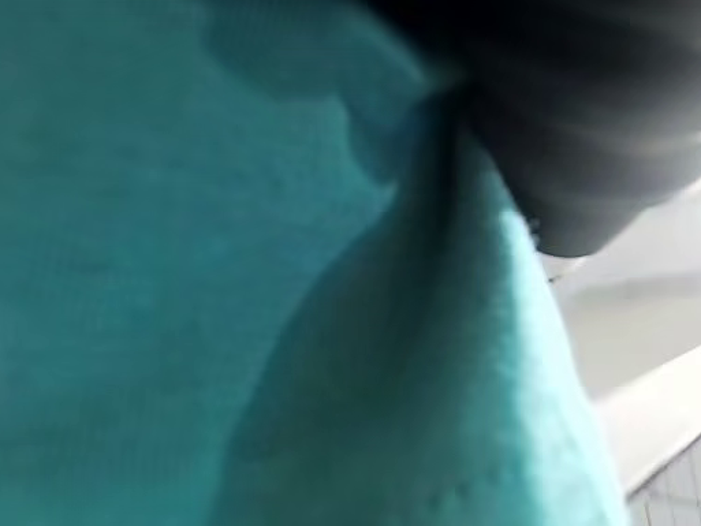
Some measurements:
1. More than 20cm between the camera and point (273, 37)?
no
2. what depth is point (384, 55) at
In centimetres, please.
7.1cm
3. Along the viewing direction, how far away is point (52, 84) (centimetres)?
7.5cm
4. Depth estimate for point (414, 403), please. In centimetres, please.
7.2cm
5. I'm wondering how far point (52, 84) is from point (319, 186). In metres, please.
0.047m
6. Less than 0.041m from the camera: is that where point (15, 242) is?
no
